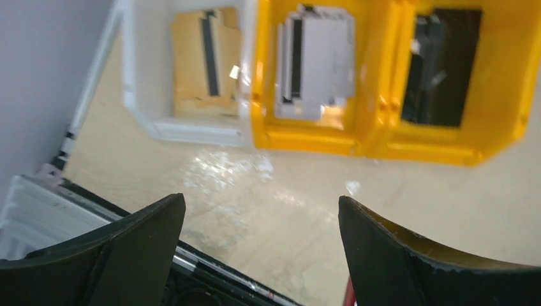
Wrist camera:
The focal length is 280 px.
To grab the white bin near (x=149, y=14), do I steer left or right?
left
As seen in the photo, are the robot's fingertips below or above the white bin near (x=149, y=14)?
below
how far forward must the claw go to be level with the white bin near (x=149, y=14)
202 mm
